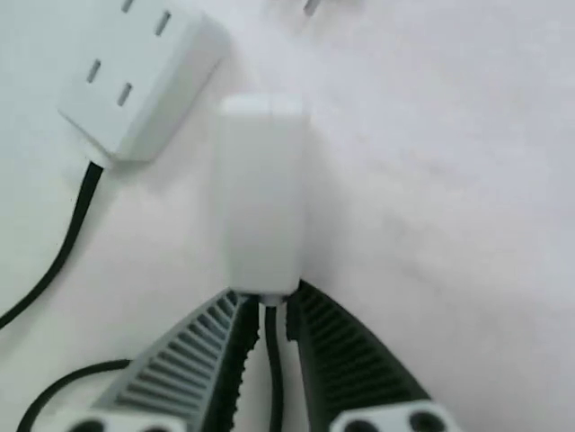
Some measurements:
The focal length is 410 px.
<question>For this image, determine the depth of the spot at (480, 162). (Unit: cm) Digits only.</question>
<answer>11.6</answer>
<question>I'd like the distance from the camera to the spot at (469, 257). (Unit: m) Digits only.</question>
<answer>0.118</answer>
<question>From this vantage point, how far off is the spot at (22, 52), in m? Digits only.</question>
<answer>0.156</answer>
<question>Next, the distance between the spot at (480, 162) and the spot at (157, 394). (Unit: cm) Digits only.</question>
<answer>10.6</answer>
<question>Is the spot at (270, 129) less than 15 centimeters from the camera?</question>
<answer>yes</answer>
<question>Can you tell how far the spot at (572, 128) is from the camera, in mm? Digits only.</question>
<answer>109</answer>
